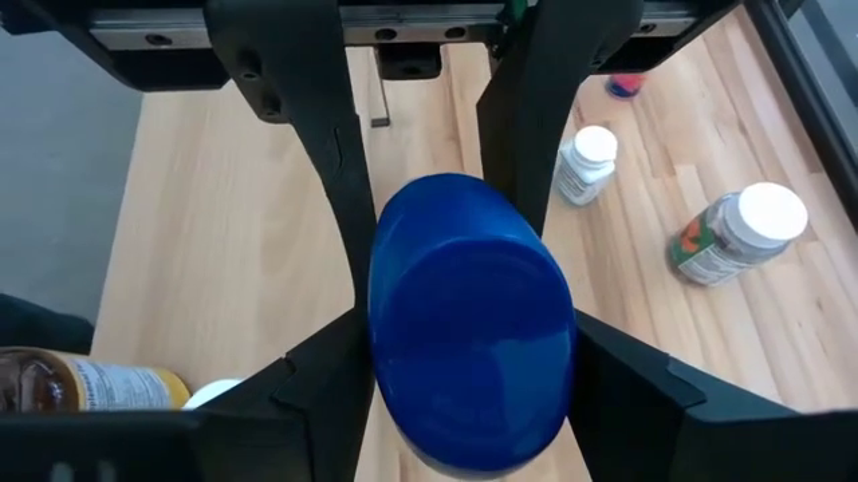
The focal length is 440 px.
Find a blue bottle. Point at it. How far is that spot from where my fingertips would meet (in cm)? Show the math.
Where the fingertips would meet: pixel (468, 317), depth ~ 10.9 cm
Blue bottle: pixel (472, 312), depth ~ 7.8 cm
Ahead = object depth - fingertip depth = 7.8 - 10.9 = -3.1 cm
Right of the fingertips ~ -0.2 cm
Down from the fingertips ~ -0.6 cm
Total distance = sqrt(ahead**2 + right**2 + down**2) = sqrt((-3.1)**2 + (-0.2)**2 + (-0.6)**2) = 3.2 cm
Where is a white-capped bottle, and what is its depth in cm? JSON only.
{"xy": [587, 151], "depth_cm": 40.1}
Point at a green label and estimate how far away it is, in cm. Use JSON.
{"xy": [695, 238], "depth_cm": 38.9}
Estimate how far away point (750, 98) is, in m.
0.509
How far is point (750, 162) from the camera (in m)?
0.478
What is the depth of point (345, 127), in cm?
10.4
